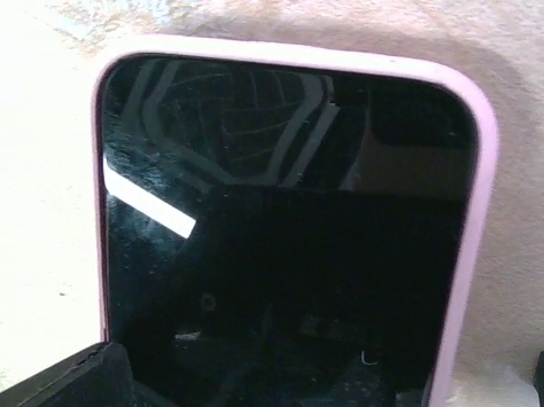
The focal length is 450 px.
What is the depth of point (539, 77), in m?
0.080
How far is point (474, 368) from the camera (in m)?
0.098
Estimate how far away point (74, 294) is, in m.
0.111
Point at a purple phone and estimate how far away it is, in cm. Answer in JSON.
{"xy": [295, 193], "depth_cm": 8.6}
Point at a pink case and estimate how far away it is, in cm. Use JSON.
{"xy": [241, 51], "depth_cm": 8.2}
